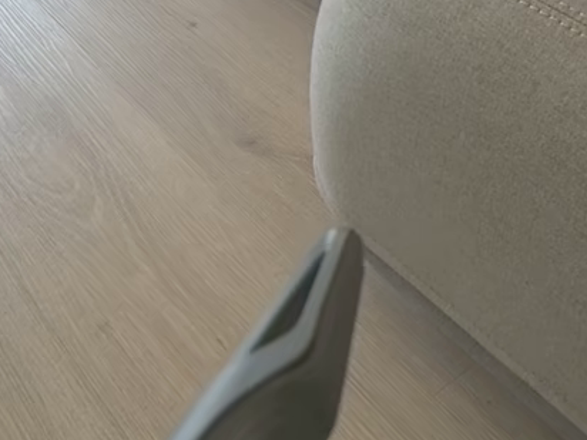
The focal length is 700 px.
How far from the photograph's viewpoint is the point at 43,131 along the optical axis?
81.4 centimetres

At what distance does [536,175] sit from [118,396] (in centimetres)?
38.0

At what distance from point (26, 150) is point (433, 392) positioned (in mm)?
483

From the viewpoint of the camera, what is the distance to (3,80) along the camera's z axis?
2.896ft

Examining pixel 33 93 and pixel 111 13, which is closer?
pixel 33 93

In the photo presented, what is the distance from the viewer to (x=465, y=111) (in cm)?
36.7

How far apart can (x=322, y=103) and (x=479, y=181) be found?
146 millimetres

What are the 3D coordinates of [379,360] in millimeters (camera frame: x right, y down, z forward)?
(69, 115, 581)

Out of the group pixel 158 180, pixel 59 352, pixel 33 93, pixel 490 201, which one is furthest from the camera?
pixel 33 93

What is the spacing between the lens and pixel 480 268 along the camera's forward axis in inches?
16.21

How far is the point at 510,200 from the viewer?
14.34 inches

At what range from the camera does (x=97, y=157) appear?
30.69 inches

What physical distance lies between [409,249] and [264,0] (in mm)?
617

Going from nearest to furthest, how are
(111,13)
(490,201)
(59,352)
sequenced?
(490,201)
(59,352)
(111,13)

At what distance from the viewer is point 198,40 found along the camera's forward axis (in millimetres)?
920

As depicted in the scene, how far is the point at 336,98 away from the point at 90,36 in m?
0.562

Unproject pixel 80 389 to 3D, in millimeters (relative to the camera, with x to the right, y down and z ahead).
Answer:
(-151, 125, 598)

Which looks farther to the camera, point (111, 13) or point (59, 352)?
point (111, 13)

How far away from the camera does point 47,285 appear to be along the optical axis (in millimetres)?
673

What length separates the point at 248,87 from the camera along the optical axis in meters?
0.848

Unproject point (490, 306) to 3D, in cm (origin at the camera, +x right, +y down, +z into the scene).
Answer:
(11.8, 5.5, 42.0)

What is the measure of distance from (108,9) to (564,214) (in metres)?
0.788

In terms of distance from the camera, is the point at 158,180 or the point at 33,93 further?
the point at 33,93
